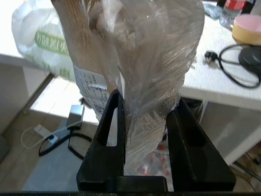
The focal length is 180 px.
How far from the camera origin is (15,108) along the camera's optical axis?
1.244 meters

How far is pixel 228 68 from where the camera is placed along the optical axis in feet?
1.617

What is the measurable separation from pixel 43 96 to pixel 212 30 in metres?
1.360

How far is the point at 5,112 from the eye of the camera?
116.5 cm

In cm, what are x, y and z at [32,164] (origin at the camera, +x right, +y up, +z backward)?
(-63.5, -42.7, -111.6)

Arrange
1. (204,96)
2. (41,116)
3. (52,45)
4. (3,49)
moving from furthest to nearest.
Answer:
(41,116)
(3,49)
(204,96)
(52,45)

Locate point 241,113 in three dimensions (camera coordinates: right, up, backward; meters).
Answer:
(0.392, -0.053, -0.617)

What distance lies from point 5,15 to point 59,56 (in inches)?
21.41

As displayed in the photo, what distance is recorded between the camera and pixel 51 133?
1224 mm

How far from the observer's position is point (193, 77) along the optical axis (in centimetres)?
47.1

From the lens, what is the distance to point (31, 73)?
1.329 m

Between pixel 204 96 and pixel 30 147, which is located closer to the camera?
pixel 204 96

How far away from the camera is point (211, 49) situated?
21.89 inches

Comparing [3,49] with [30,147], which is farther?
[30,147]

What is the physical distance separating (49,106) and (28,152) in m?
0.391

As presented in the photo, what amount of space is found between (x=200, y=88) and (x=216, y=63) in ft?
0.415

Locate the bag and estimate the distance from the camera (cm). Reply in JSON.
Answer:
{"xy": [39, 46], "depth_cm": 38.1}

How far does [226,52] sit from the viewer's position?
54.5 centimetres
